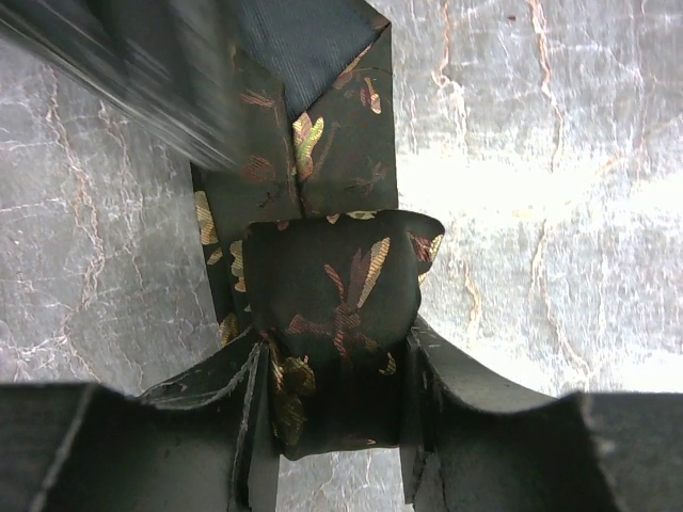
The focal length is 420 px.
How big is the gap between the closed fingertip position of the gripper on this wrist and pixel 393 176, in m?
0.05

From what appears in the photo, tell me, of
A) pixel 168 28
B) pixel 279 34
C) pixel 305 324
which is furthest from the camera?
pixel 279 34

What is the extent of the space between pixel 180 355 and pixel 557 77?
18.7 centimetres

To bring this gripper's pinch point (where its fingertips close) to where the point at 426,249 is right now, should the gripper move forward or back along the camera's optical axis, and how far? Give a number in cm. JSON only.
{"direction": "back", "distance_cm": 2.4}

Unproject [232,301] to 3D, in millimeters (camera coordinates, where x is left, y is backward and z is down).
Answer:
(44, -160, 17)

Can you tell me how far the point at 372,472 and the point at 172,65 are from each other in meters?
0.16

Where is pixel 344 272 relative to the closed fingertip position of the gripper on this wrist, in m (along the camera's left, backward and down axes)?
(-0.001, 0.036, -0.015)

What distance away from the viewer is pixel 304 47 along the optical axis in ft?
0.50

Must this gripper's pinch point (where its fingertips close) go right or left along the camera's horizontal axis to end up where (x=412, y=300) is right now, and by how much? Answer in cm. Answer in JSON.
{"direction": "right", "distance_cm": 2.0}

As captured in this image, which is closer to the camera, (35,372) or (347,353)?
(347,353)

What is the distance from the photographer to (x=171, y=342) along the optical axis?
0.16 metres

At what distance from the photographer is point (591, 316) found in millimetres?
172

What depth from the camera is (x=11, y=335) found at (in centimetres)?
16.0

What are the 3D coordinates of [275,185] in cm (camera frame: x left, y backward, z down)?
(2.6, -15.2, -2.6)

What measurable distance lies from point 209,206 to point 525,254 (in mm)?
126

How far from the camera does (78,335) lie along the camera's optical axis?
16.2 cm

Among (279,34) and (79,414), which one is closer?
(79,414)

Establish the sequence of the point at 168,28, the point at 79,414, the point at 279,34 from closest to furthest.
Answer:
the point at 79,414, the point at 168,28, the point at 279,34

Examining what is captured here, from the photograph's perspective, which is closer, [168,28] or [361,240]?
[168,28]

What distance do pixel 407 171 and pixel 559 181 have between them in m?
0.06

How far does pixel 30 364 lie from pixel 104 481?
0.527 feet

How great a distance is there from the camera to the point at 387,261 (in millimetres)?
115

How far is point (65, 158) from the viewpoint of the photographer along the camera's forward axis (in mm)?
158

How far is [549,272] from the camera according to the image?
17.0cm

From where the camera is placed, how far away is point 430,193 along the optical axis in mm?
166

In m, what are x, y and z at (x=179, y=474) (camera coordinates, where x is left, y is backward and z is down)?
(0.022, -0.054, 0.028)

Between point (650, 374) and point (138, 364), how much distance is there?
0.21m
